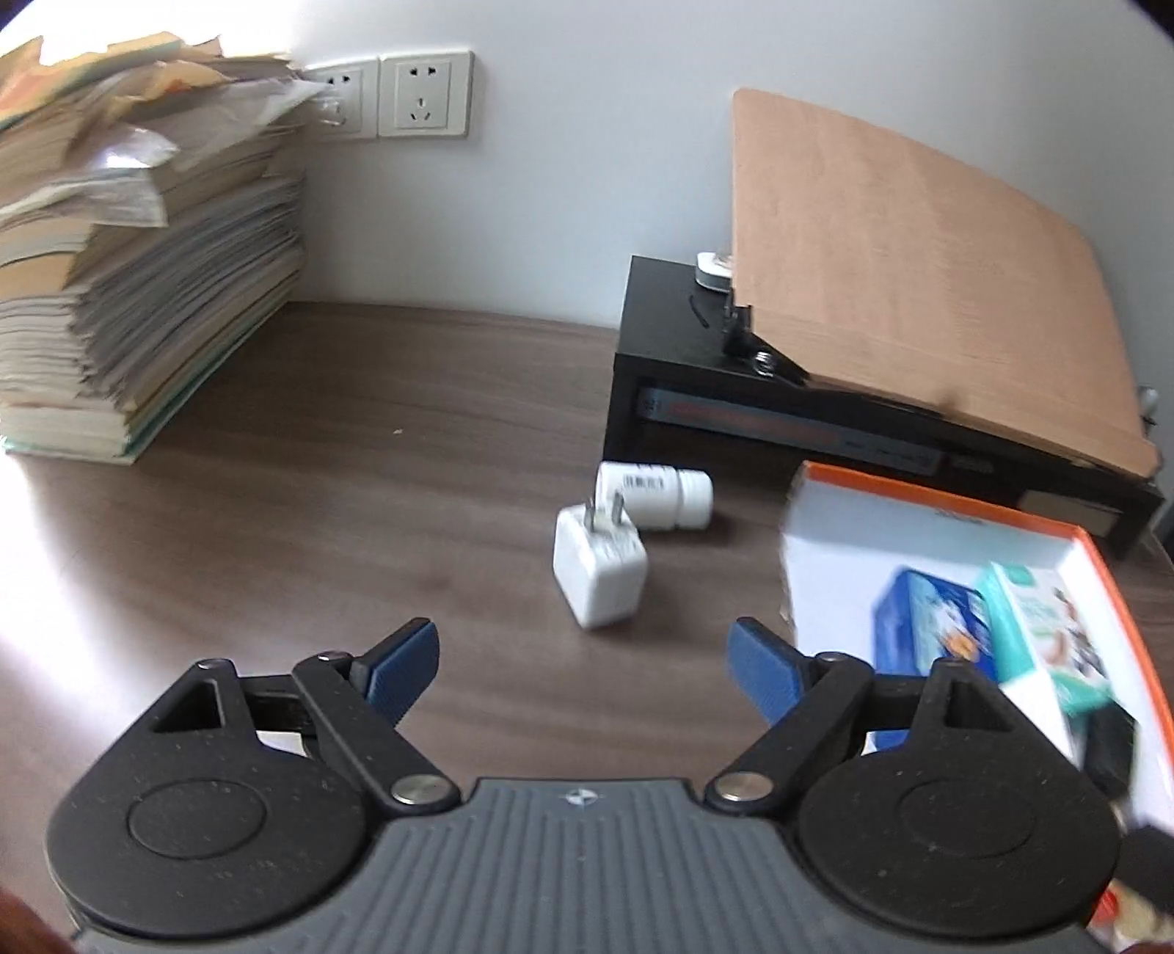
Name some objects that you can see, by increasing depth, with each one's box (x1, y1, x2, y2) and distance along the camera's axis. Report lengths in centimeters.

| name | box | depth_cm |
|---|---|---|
| blue box | [873, 568, 996, 749] | 20.7 |
| white plug adapter | [553, 494, 648, 629] | 21.2 |
| black plastic object | [721, 292, 809, 386] | 26.2 |
| white cylindrical bottle | [595, 461, 713, 530] | 26.4 |
| white box orange rim | [781, 462, 1174, 831] | 27.8 |
| brown wooden board | [733, 90, 1159, 477] | 28.4 |
| white wall socket | [378, 51, 473, 137] | 34.8 |
| white wall socket | [304, 58, 380, 140] | 35.5 |

